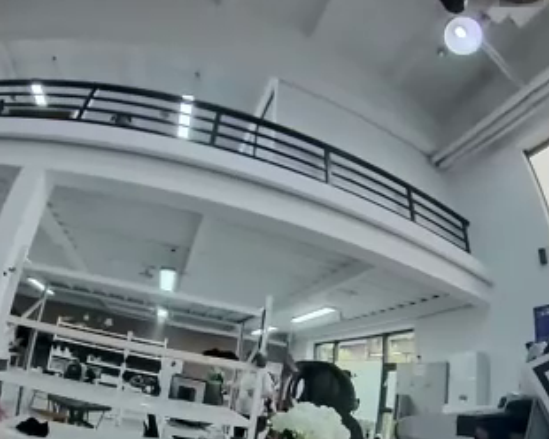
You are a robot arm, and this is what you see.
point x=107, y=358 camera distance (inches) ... 191.1
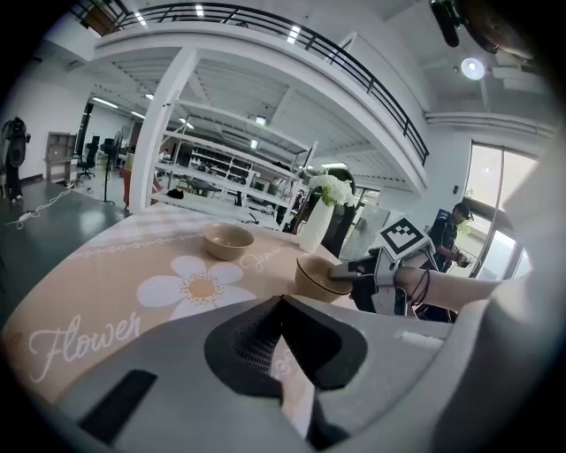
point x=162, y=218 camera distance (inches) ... 12.1
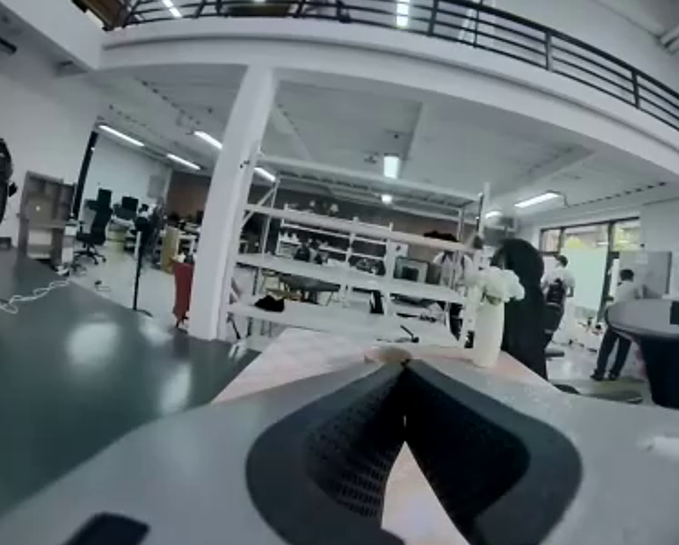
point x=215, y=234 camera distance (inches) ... 85.7
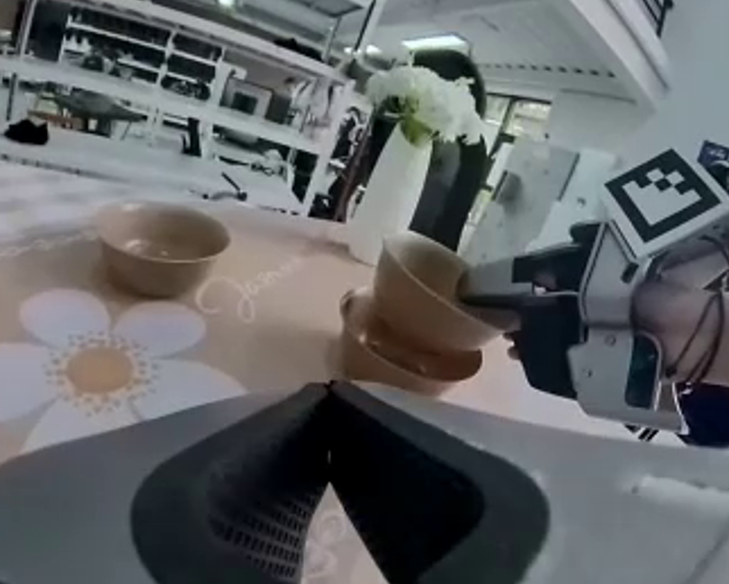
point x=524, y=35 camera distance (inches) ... 112.4
